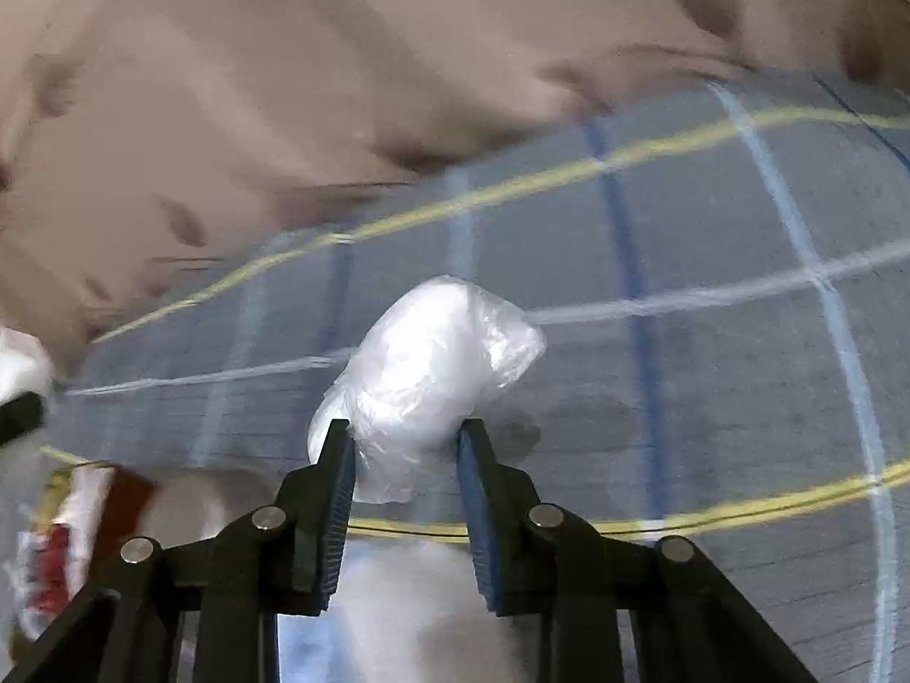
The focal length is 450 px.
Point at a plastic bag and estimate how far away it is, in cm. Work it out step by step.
Position in the image: (451, 344)
Edge pixels: (362, 341), (460, 423)
Apparent size = √((460 − 362)² + (423 − 341)²) = 128 px
Actual size ≈ 3.6 cm
Distance = focal length × actual size / apparent size = 450 × 3.6 / 128 = 12.7 cm
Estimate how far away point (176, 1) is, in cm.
24.5
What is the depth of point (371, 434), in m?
0.118
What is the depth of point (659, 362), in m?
0.181
